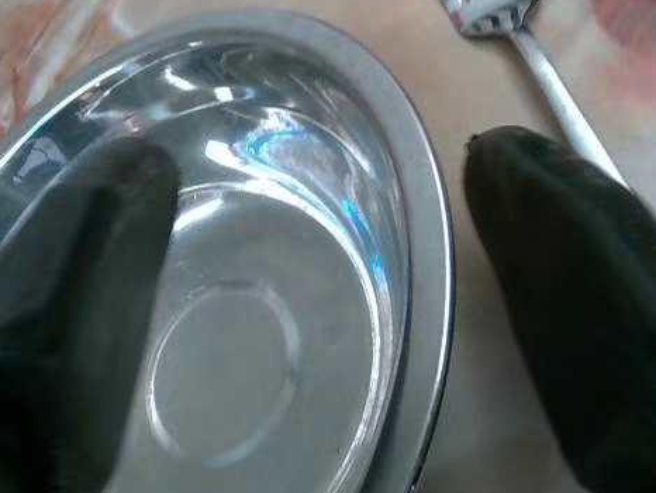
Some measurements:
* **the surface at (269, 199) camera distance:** 14.9 centimeters.
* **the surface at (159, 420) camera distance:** 13.7 centimeters.
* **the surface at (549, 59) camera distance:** 13.1 centimeters.
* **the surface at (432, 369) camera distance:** 7.5 centimeters.
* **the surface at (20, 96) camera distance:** 26.7 centimeters.
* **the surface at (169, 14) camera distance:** 23.2 centimeters.
